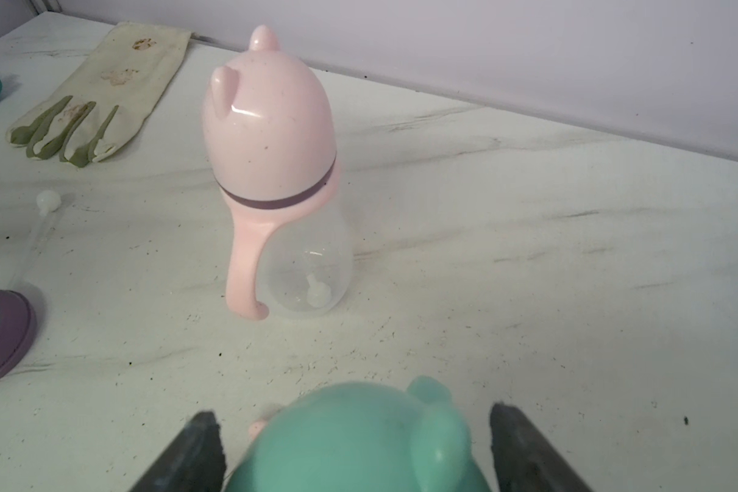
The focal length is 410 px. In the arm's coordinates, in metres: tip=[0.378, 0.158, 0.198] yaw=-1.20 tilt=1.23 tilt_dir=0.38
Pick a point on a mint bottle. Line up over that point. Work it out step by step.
Mint bottle: at (357, 488)
Spot straight below the gripper: (355, 432)
Offset right in the image ≈ 0.001 m
Offset up in the image ≈ -0.014 m
Image right, in the arm's axes = (cos(yaw), sin(yaw)) = (cos(-1.20), sin(-1.20)) = (0.362, -0.932)
Image up, in the arm's axes = (-sin(yaw), cos(yaw)) = (0.932, 0.362)
Move = offset right · image right + offset up · image up = 0.001 · (0.362, -0.932) + (-0.014) · (0.932, 0.362) = (-0.013, -0.006) m
Target = tip + move = (0.378, 0.158) + (-0.013, -0.006) = (0.365, 0.152) m
Distance to move = √((-0.013)² + (-0.006)²) = 0.014 m
Lined up before moving (within 0.02 m)? 0.014 < 0.02, so yes
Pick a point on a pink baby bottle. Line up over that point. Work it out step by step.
Pink baby bottle: at (281, 183)
Spot straight below the gripper: (355, 432)
Offset right in the image ≈ -0.038 m
Offset up in the image ≈ 0.114 m
Image right, in the arm's axes = (cos(yaw), sin(yaw)) = (cos(-1.20), sin(-1.20)) = (0.362, -0.932)
Image up, in the arm's axes = (-sin(yaw), cos(yaw)) = (0.932, 0.362)
Move = offset right · image right + offset up · image up = -0.038 · (0.362, -0.932) + 0.114 · (0.932, 0.362) = (0.092, 0.077) m
Target = tip + move = (0.378, 0.158) + (0.092, 0.077) = (0.470, 0.235) m
Distance to move = √(0.092² + 0.077²) = 0.120 m
Lined up before moving (within 0.02 m)? 0.120 ≥ 0.02, so no
